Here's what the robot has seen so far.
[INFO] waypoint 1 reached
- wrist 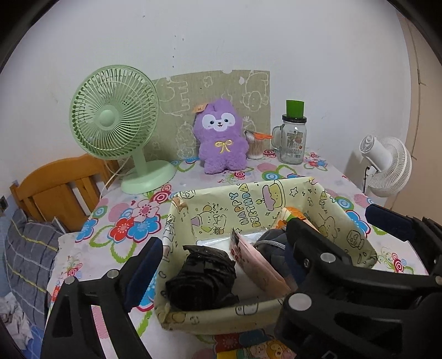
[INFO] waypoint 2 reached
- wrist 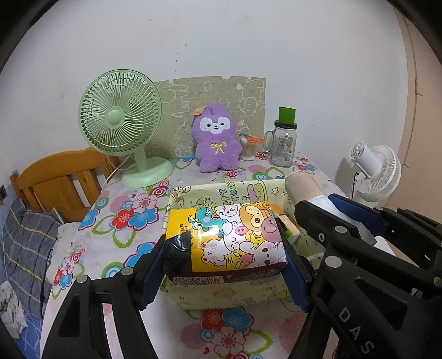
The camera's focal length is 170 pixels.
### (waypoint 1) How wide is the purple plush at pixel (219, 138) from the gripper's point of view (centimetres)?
13.1 cm

